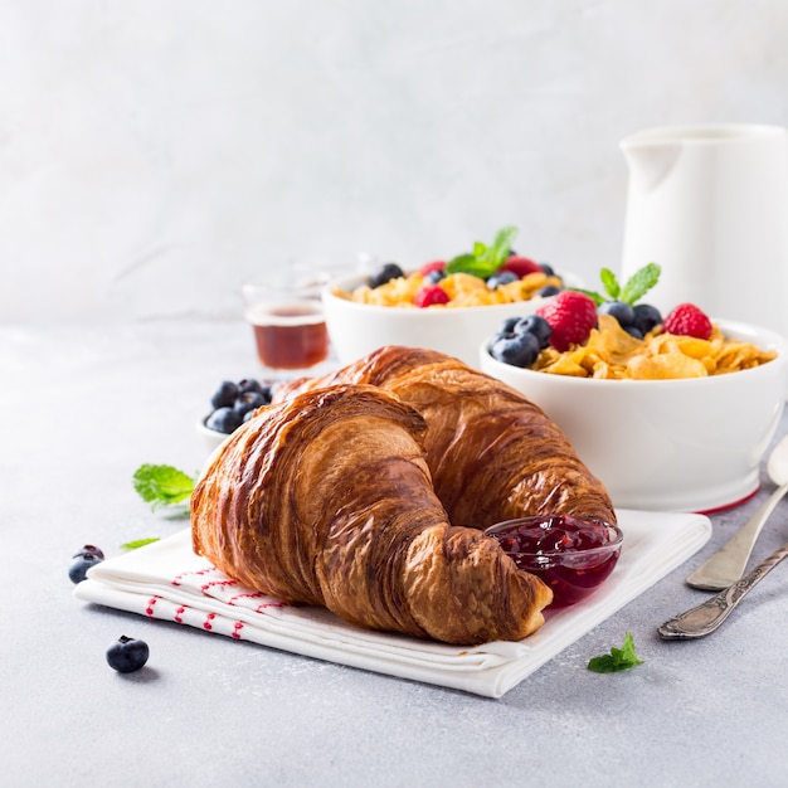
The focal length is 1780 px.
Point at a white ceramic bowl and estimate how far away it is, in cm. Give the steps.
Position in the image: (413, 325)
Opposite edges: (327, 322), (572, 280)
Span in pixels = √((572 - 327)² + (322 - 280)²) = 249 px
True span ≈ 12.7 cm
Depth = focal length × true span / span in pixels = 1780 × 12.7 / 249 = 90.8 cm
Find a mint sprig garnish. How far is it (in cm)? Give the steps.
Position in the image: (628, 287)
Opposite edges: (572, 288), (658, 276)
Span in pixels = √((658 - 572)² + (288 - 276)²) = 87 px
True span ≈ 4.2 cm
Depth = focal length × true span / span in pixels = 1780 × 4.2 / 87 = 85.9 cm
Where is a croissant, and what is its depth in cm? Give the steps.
Position in the image: (355, 521)
Opposite edges: (219, 448), (539, 624)
Span in pixels = √((539 - 219)² + (624 - 448)²) = 365 px
True span ≈ 13.3 cm
Depth = focal length × true span / span in pixels = 1780 × 13.3 / 365 = 64.9 cm
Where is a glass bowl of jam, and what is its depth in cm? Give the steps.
Position in the image: (562, 551)
Opposite edges: (485, 533), (614, 565)
Span in pixels = √((614 - 485)² + (565 - 533)²) = 133 px
True span ≈ 4.9 cm
Depth = focal length × true span / span in pixels = 1780 × 4.9 / 133 = 65.6 cm
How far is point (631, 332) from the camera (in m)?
0.819
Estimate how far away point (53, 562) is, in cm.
74.3
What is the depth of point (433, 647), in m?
0.629
